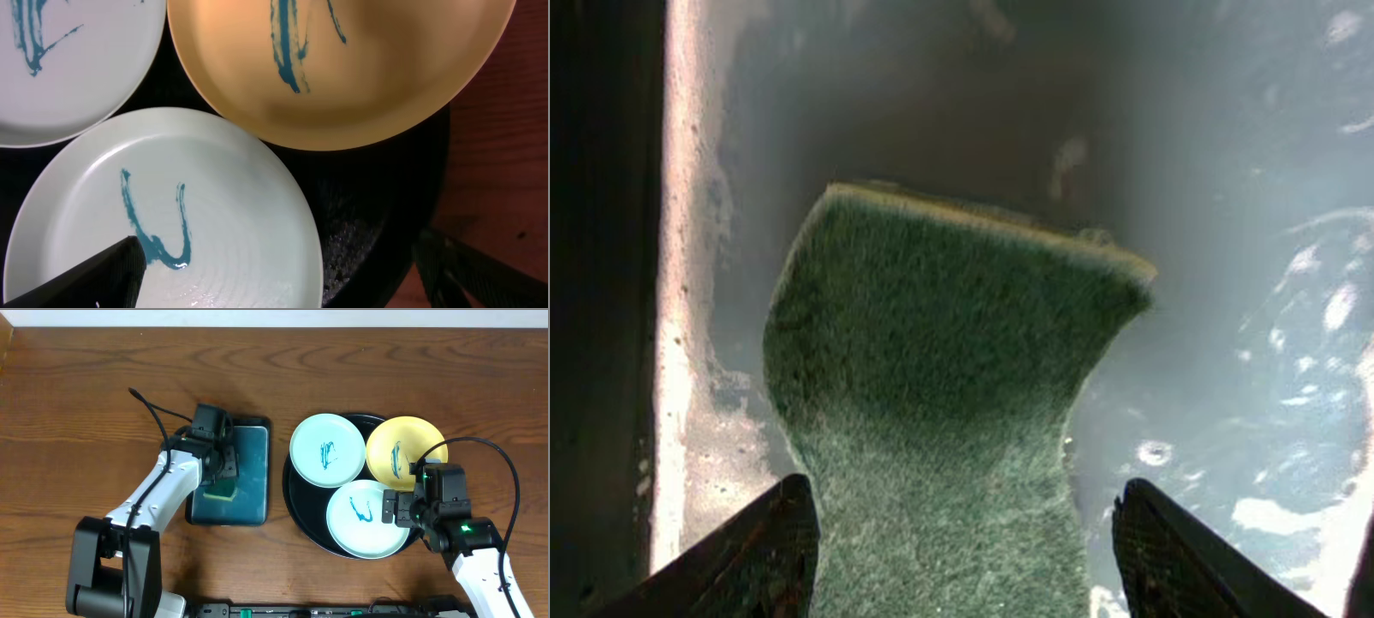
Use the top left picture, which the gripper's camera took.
How far do I shift left or right to line up with the yellow plate at (360, 77)? No need to be exact. Answer: Right 5 cm.
To center the gripper's aim on the yellow plate at (360, 77), which vertical direction in the camera picture? Answer: Up.
